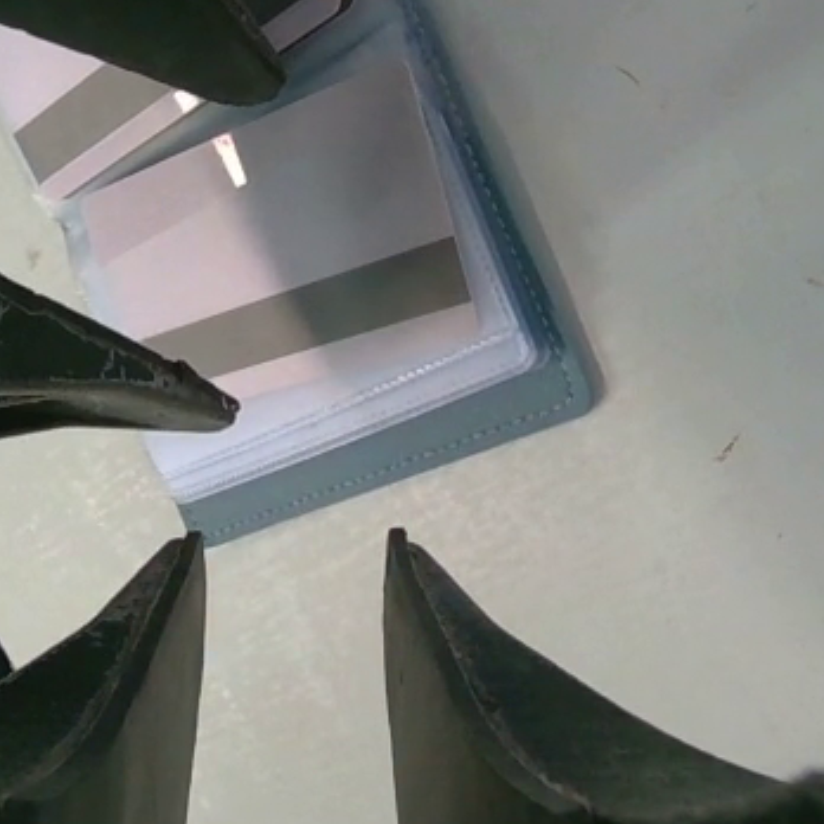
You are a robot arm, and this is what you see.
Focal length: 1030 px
The thin credit card near (275,252) is approximately 5.4 centimeters in width.
